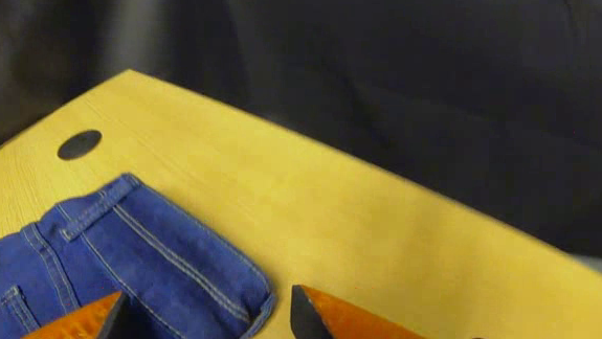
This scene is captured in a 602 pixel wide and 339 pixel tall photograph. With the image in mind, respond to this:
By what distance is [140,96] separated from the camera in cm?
38.2

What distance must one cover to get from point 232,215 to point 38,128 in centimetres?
33.2

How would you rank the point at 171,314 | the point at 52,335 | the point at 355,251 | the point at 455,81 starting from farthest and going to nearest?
the point at 455,81 > the point at 355,251 > the point at 171,314 > the point at 52,335

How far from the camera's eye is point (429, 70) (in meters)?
0.464

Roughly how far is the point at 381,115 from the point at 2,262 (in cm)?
56.5

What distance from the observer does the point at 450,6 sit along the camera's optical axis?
1.262ft

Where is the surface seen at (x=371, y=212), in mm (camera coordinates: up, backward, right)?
(-34, -228, 50)

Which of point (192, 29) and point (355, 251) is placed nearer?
point (355, 251)

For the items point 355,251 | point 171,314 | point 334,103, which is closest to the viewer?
point 171,314

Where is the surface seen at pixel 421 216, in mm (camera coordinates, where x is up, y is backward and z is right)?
(-37, -224, 87)

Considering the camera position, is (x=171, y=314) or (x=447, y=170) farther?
(x=447, y=170)

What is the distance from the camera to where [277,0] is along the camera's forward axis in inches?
20.06

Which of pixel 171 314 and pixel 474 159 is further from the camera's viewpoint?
pixel 474 159

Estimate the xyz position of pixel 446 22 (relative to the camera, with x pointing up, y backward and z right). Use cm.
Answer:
(22.4, -40.3, 22.4)

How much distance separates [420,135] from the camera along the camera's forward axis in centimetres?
53.9

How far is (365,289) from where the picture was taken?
0.600 feet

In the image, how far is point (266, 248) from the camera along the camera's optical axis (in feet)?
0.675

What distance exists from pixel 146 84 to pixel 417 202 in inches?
15.11

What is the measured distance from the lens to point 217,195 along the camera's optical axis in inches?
9.58

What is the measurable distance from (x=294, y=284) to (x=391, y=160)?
45.2 centimetres

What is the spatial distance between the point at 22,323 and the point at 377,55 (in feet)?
1.864

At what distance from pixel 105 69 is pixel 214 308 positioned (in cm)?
45.6

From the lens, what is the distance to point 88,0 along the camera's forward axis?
0.348 meters
